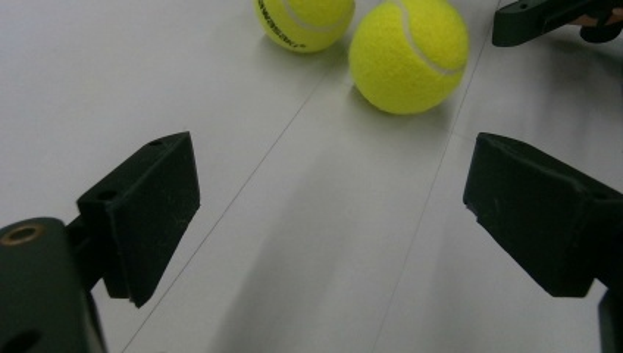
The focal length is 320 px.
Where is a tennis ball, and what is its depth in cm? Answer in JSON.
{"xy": [409, 46], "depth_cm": 15.8}
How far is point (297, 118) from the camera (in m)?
0.199
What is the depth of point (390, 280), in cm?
15.4
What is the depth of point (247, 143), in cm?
18.5
